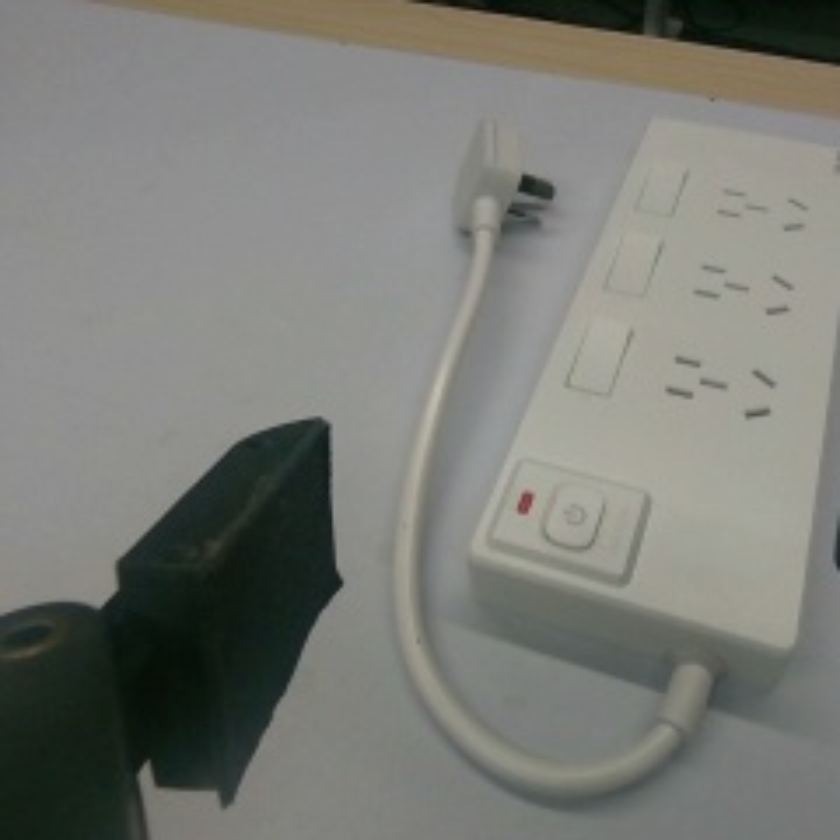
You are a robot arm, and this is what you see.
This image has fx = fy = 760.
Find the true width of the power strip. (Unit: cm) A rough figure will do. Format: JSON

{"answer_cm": 8}

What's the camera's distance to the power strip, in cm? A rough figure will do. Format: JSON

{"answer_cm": 23}

